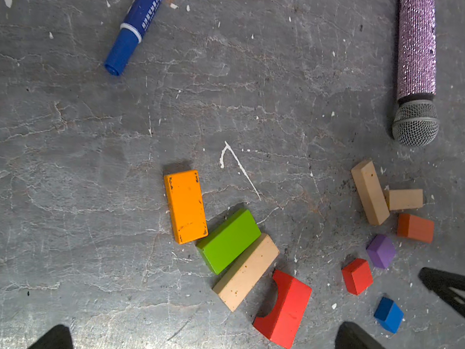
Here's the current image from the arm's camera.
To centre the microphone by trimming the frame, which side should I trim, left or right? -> Left
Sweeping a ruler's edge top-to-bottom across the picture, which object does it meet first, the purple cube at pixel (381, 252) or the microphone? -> The microphone
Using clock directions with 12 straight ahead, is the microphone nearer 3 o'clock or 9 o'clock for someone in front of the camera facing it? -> 9 o'clock
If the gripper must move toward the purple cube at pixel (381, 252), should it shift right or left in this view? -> Right
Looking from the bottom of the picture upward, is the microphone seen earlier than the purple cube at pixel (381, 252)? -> No
